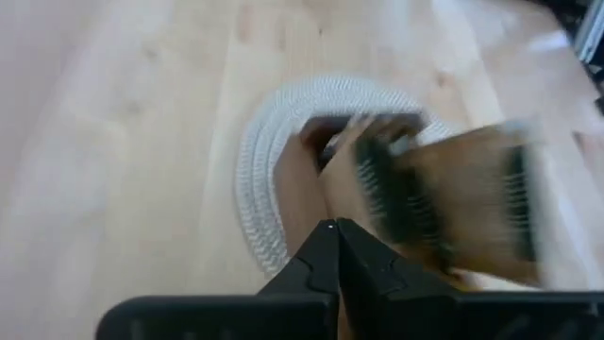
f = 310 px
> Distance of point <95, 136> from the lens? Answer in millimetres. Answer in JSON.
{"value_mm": 179}
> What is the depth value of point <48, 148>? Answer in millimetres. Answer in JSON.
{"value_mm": 168}
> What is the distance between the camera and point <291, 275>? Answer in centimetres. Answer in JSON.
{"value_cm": 6.6}
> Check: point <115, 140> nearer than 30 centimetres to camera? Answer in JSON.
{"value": true}
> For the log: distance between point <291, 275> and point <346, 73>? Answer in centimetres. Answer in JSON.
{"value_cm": 22.9}
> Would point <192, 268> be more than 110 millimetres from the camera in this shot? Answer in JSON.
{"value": true}
